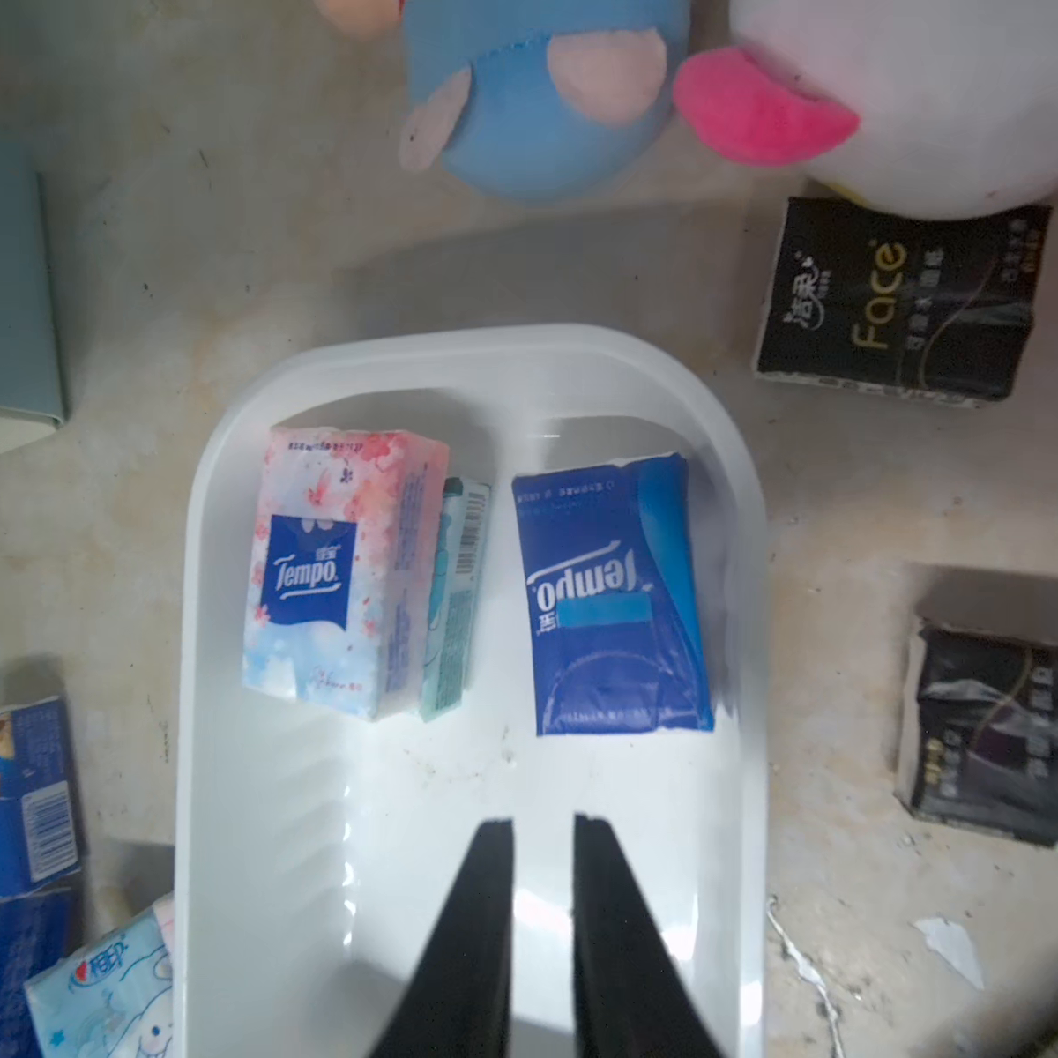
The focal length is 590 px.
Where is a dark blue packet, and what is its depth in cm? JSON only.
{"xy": [607, 545], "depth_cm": 16.8}
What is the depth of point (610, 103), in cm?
14.5
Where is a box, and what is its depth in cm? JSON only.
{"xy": [13, 850], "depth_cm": 25.1}
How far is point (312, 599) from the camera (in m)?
0.164
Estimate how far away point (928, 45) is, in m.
0.111
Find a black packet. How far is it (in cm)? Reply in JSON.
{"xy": [900, 302], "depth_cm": 15.6}
